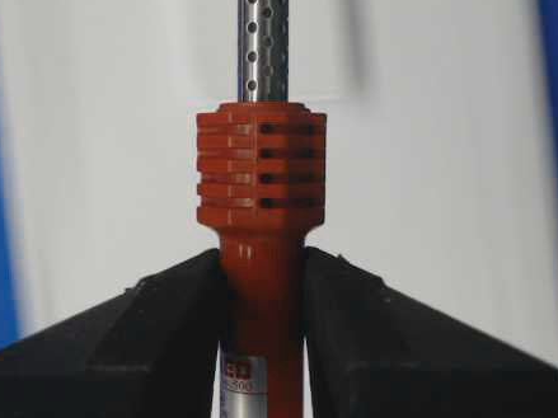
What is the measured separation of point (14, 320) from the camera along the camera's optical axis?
330 millimetres

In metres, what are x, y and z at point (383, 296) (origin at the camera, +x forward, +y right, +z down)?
(0.113, 0.014, 0.012)

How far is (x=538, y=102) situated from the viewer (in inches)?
14.00

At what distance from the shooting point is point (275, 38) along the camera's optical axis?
0.509 ft

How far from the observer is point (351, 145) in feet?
1.13

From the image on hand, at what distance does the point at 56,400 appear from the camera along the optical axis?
7.7 centimetres

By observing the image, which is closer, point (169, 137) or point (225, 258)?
point (225, 258)

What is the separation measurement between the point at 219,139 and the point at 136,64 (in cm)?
19.4

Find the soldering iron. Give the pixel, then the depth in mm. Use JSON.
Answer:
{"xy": [262, 186], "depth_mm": 147}

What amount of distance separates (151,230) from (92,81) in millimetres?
65

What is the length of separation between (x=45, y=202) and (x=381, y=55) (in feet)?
0.49

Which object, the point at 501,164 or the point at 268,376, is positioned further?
the point at 501,164

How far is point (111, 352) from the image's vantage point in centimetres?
8.9

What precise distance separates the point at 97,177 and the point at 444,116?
146mm

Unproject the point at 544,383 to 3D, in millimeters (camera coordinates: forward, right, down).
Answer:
(81, 26, 17)

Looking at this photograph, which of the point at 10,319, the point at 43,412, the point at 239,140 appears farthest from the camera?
the point at 10,319

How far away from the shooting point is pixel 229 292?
0.15 metres

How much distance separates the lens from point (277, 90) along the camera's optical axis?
6.11 inches
